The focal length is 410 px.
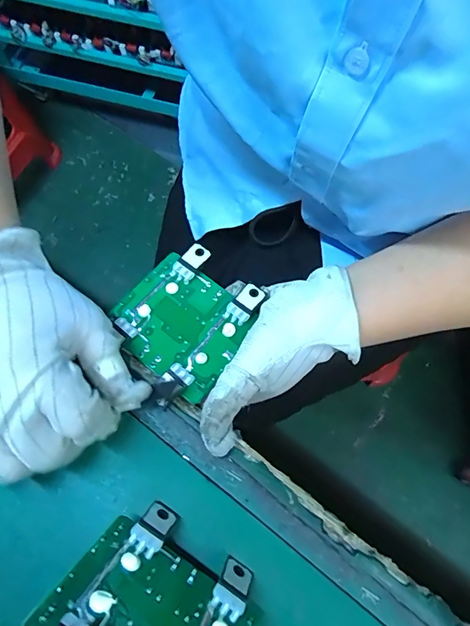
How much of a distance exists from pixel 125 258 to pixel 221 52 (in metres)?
0.90

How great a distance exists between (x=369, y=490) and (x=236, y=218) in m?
0.83

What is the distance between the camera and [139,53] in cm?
102.0

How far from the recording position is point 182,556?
0.20 metres

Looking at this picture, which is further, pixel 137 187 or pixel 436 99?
pixel 137 187

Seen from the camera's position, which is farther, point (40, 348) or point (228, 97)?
point (228, 97)

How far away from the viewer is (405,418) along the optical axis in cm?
104.9

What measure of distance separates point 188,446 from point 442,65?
0.731 feet

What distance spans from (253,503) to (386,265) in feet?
0.57

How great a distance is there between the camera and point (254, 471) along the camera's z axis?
23.3 cm

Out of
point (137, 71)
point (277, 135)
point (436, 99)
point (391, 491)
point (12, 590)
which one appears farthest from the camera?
point (137, 71)

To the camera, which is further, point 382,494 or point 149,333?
point 382,494

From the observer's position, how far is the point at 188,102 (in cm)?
45.9

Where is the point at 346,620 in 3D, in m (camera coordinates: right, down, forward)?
(0.056, 0.155, 0.206)

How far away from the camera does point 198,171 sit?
439 mm

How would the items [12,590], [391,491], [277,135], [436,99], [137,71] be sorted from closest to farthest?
[436,99], [12,590], [277,135], [391,491], [137,71]

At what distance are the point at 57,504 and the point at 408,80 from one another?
0.28 meters

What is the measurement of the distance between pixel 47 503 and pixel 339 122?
0.26 m

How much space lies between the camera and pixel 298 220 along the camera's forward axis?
37.3cm

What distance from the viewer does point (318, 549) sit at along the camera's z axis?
0.22 m

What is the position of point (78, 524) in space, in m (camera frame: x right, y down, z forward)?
(-0.084, 0.115, 0.222)

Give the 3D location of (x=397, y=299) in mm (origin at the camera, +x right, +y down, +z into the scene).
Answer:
(101, -9, 257)

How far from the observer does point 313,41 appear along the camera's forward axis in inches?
7.53
